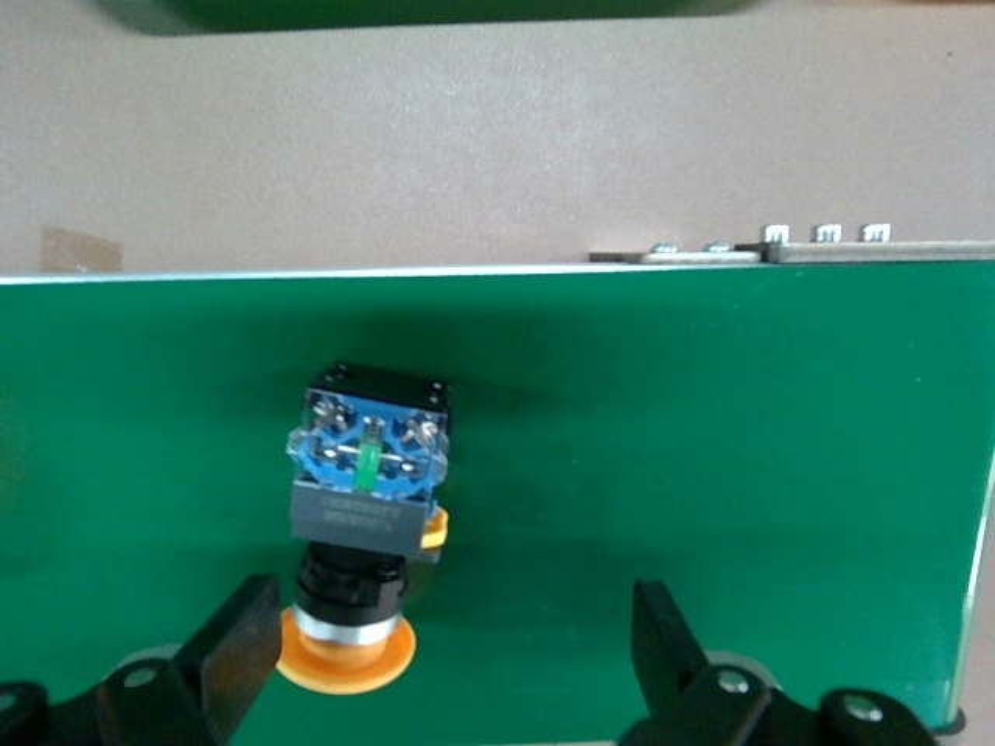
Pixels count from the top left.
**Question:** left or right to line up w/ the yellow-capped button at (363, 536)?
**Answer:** left

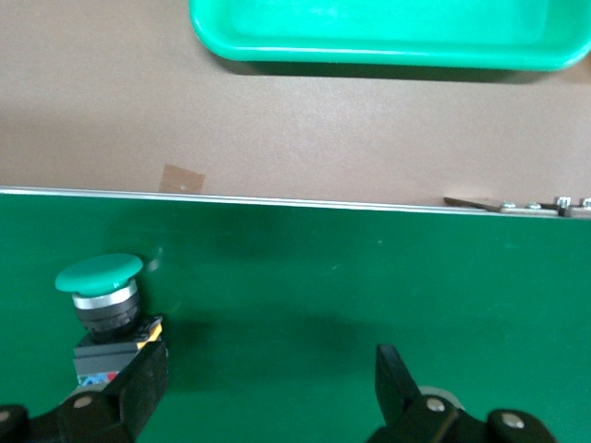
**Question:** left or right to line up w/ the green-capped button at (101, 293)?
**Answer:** left

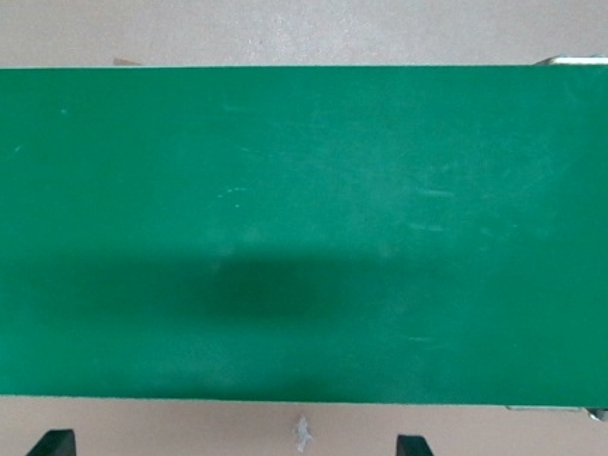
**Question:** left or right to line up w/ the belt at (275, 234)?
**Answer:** right

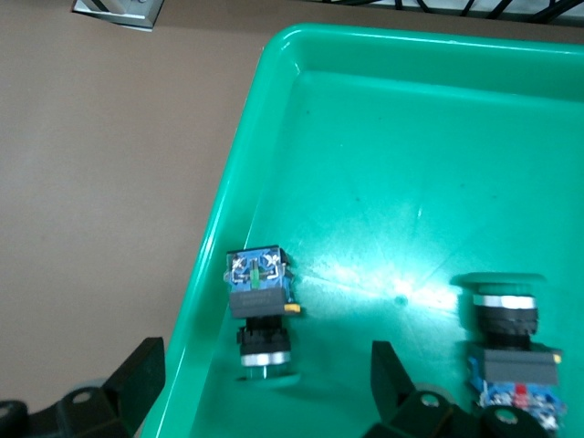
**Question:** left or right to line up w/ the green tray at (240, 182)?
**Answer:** left

